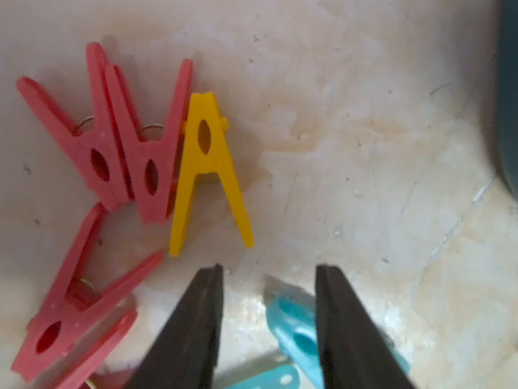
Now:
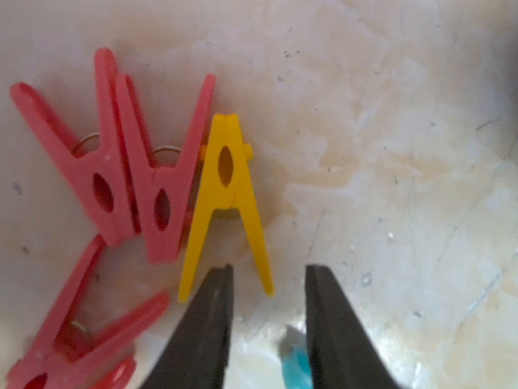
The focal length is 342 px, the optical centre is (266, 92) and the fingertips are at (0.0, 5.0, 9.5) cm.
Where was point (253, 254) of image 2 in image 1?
[234, 215]
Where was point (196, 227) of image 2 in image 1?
[182, 191]
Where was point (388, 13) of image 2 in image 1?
out of view
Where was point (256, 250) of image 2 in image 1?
[237, 211]
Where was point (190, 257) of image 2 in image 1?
[178, 218]
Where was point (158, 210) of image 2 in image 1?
[148, 177]
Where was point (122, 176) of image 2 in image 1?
[115, 150]
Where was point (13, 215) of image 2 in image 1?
[25, 192]
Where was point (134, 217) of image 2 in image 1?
[128, 185]
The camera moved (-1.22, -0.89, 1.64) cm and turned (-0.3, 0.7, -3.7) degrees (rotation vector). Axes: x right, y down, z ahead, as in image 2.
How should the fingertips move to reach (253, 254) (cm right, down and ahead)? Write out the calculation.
Same point in image 1: (234, 215)
Lens distortion: small
Without the rotation = (234, 215) rotated by (0.3, -0.7, 3.7) degrees = (222, 211)
Shift in y = 211 - 254 = -43 px
Pixels from centre = 211 - 92 = 119 px
Depth = (focal length × move down - pixels from centre × move ahead) / shift = (342 × (-0.89) - 119 × 1.64) / (-43) = (-304.38 - 195.16) / (-43) = -499.54 / (-43) = 11.6 cm
Right of the camera ≈ -0.5 cm
Down from the camera ≈ 5.2 cm
Offset = (right, down, depth) - fingertips = (-0.5, 5.2, 11.6) - (0.0, 5.0, 9.5) = (-0.5, 0.2, 2.1) cm
Would the fingertips close on that exact spot? no
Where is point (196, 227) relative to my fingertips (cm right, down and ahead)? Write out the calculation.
Same point in image 1: (182, 191)
Lens distortion: small
Without the rotation = (182, 191) rotated by (0.3, -0.7, 3.7) degrees = (172, 184)
Shift in y = 184 - 227 = -43 px
Pixels from centre = 184 - 92 = 92 px
Depth = (focal length × move down - pixels from centre × move ahead) / shift = (342 × (-0.89) - 92 × 1.64) / (-43) = (-304.38 - 150.88) / (-43) = -455.26 / (-43) = 10.6 cm
Right of the camera ≈ -2.2 cm
Down from the camera ≈ 3.9 cm
Offset = (right, down, depth) - fingertips = (-2.2, 3.9, 10.6) - (0.0, 5.0, 9.5) = (-2.2, -1.1, 1.1) cm
Would the fingertips close on that exact spot? maybe
